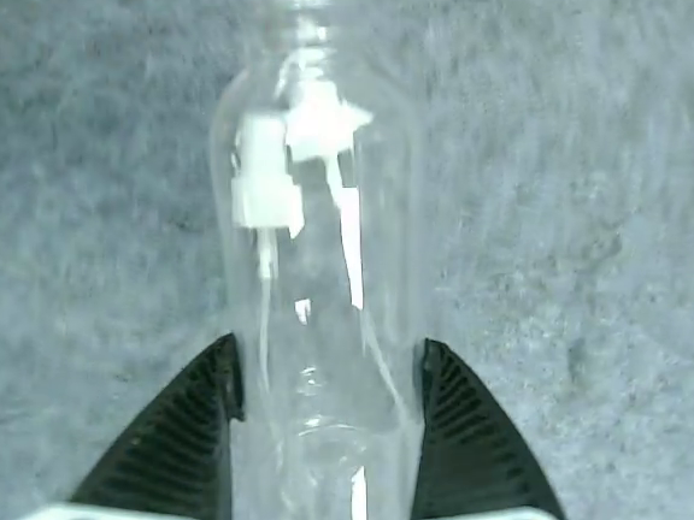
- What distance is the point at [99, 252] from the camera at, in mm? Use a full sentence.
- The estimated depth of the point at [99, 252] from the camera is 188 mm.
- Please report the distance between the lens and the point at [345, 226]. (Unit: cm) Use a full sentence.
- The distance from the camera to the point at [345, 226] is 17.5 cm.
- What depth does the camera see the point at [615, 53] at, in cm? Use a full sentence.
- Relative to the camera, the point at [615, 53] sits at a depth of 19.6 cm.
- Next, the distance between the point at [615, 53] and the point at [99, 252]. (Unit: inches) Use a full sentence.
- The direct distance between the point at [615, 53] and the point at [99, 252] works out to 7.7 in.
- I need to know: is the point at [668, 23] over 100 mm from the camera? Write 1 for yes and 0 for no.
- 1
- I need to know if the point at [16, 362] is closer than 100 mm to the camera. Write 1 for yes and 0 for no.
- 0
